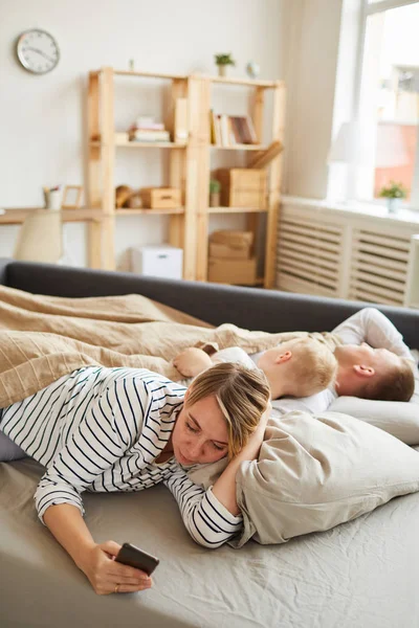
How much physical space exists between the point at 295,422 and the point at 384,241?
2963 millimetres

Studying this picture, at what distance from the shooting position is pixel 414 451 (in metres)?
1.47

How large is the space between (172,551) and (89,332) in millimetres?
1029

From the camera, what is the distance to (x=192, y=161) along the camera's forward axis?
459 cm

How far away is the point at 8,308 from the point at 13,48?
2.79m

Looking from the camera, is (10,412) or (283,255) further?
(283,255)

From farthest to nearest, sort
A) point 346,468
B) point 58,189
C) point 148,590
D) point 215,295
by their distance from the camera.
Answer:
point 58,189
point 215,295
point 346,468
point 148,590

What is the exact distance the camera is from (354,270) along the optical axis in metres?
4.45

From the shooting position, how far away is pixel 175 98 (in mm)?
4566

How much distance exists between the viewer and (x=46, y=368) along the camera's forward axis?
1.55 m

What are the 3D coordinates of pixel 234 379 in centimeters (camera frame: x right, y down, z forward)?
(5, 13, 119)

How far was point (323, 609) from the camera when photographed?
1.06 m

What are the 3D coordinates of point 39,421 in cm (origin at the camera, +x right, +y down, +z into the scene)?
(-41, 26, 145)

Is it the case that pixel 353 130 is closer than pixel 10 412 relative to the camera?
No

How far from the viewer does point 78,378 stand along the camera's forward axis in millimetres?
1502

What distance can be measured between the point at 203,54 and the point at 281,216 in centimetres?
145

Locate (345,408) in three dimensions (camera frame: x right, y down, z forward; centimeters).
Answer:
(39, 28, 175)

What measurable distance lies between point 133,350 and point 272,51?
399 centimetres

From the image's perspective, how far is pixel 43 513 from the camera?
1.19 meters

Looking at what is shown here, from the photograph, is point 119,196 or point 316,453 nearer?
point 316,453

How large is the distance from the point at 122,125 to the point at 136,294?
8.57 feet

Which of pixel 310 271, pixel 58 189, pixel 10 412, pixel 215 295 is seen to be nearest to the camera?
pixel 10 412

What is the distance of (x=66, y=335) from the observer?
6.77ft
